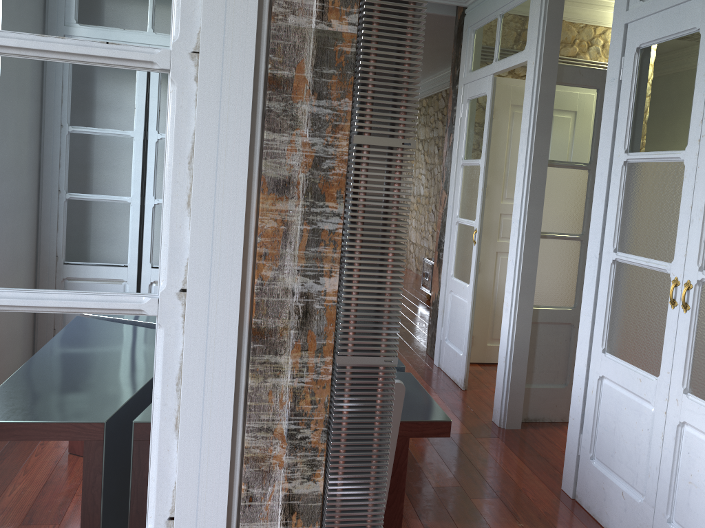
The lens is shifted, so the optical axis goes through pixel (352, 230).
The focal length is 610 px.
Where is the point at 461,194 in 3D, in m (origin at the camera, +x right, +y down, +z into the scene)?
(0.81, -0.26, 4.55)

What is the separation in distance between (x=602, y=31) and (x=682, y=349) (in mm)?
3429

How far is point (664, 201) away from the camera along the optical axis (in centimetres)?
239

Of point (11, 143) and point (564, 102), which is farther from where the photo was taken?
point (564, 102)

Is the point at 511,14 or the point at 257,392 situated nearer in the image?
the point at 257,392

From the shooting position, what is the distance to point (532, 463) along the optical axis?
3.20 m

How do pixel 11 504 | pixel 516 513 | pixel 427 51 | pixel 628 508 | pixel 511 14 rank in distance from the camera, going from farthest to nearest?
1. pixel 427 51
2. pixel 511 14
3. pixel 516 513
4. pixel 628 508
5. pixel 11 504

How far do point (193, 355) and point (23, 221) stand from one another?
37cm

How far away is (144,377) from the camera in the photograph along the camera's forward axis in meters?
1.10

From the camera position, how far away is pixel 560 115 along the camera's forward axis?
362cm

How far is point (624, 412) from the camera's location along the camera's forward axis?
2.55 m

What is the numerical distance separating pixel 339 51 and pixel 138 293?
0.56m

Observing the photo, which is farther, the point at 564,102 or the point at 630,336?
the point at 564,102

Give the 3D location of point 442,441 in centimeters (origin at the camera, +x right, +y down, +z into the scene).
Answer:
(50, 118, 339)

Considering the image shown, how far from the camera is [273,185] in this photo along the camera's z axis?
1075 millimetres

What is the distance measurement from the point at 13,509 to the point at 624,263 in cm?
237

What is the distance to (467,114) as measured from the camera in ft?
14.8

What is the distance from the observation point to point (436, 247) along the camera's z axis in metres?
5.03

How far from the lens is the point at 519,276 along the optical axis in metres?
3.56

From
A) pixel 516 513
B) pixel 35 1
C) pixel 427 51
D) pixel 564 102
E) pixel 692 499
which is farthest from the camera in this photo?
pixel 427 51

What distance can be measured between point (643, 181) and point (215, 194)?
6.75 feet

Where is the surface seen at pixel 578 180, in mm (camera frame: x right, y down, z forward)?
(1366, -299, 3682)

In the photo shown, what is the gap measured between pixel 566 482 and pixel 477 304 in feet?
6.74
